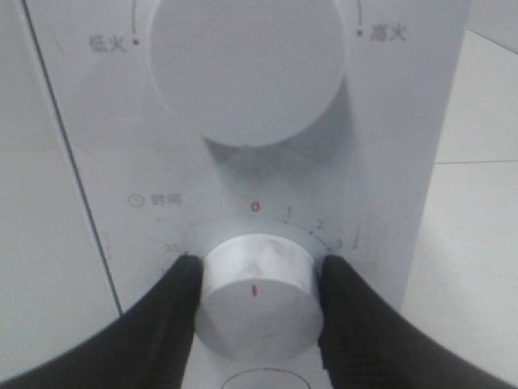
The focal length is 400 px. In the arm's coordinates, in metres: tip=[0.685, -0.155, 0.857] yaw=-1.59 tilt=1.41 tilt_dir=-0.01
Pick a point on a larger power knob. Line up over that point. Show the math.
Larger power knob: at (247, 68)
Spot straight below the gripper: (260, 285)
Offset right in the picture ≈ -0.001 m
Offset up in the picture ≈ -0.012 m, ignoring height (the point only appears above the landing spot because of the viewpoint)
Picture right, in the arm's axes = (cos(yaw), sin(yaw)) = (cos(-1.59), sin(-1.59)) = (-0.019, -1.000)
Picture up, in the arm's axes = (-sin(yaw), cos(yaw)) = (1.000, -0.019)
Move = offset right × picture right + offset up × picture up = -0.001 × (-0.019, -1.000) + (-0.012) × (1.000, -0.019) = (-0.012, 0.001) m
Goal = tip + move = (0.685, -0.155) + (-0.012, 0.001) = (0.673, -0.154) m
Length of the move = √((-0.012)² + 0.001²) = 0.012 m
Lined up to begin with (within 0.02 m)? 0.012 < 0.02, so yes
